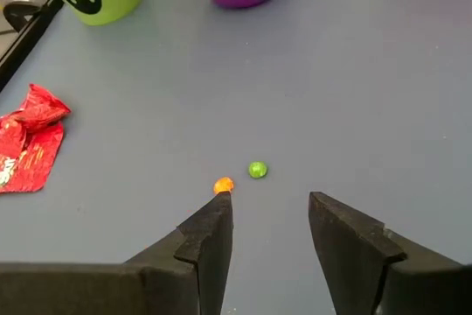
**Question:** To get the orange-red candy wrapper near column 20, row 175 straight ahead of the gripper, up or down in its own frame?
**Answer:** Down.

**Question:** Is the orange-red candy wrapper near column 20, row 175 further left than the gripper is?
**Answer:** Yes.

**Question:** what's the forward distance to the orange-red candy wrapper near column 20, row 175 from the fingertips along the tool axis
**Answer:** 0.167 meters.

